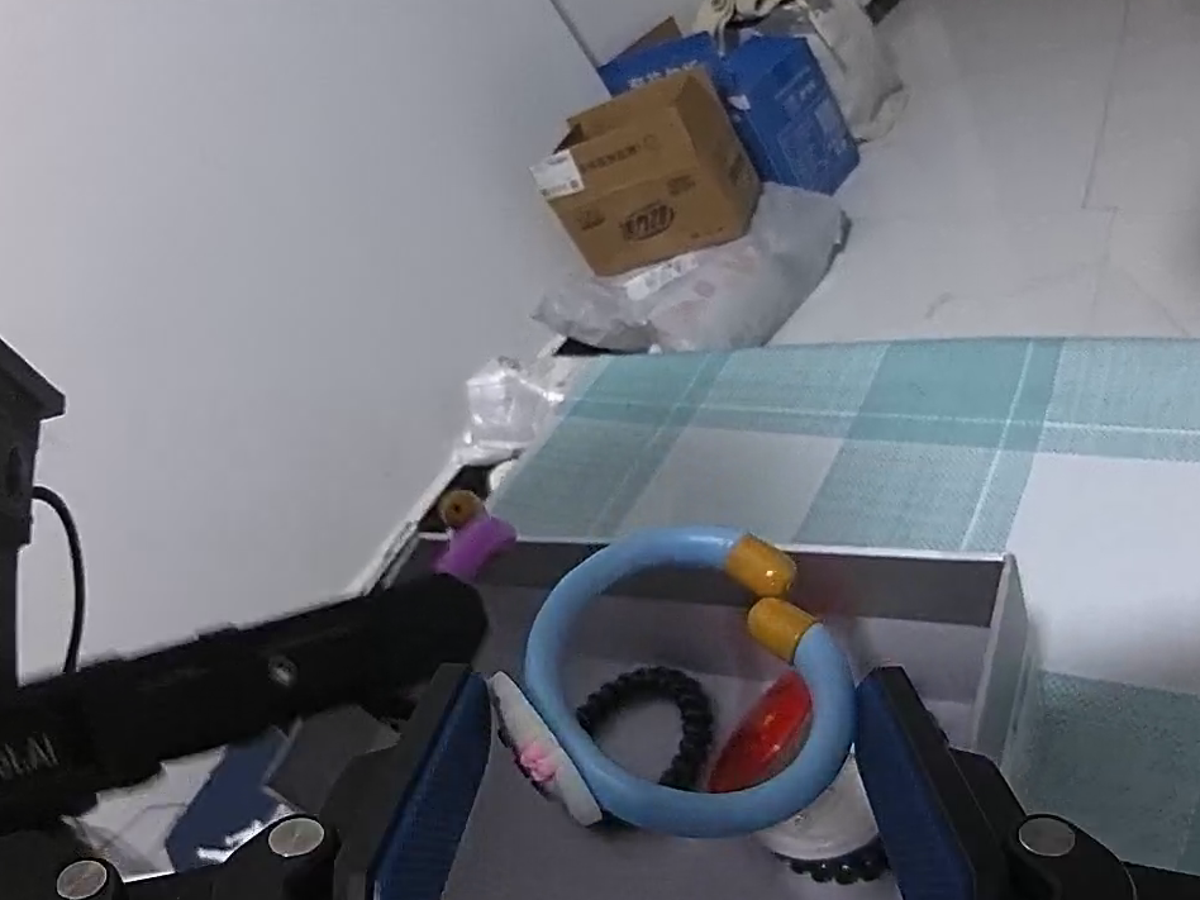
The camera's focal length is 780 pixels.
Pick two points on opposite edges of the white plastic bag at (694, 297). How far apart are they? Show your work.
Actual size ≈ 42.9 cm
Opposite edges: (595, 345), (846, 225)
Apparent size = sqrt((846 - 595)^2 + (345 - 225)^2) = 278 px
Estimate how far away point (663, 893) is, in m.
0.182
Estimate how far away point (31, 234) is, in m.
0.642
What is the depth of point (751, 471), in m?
0.286
